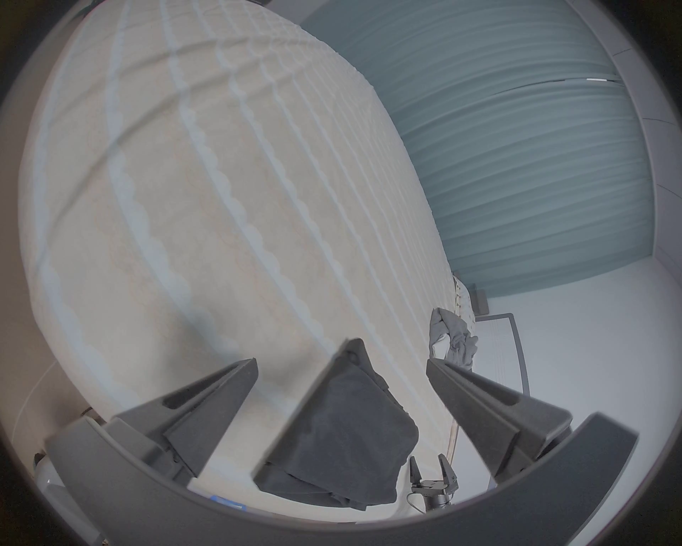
Estimate depth: the spot at (433, 318). (Unit: cm)
Answer: 56.0cm
Guess how far the spot at (183, 215) is from the lens. (Unit: cm)
Answer: 10.9cm
Which of these is closer to the viewer: the spot at (195, 233) or the spot at (309, 130)?
Answer: The spot at (195, 233)
At what distance from the camera does the spot at (310, 359) appear, in cm?
Answer: 17.8cm
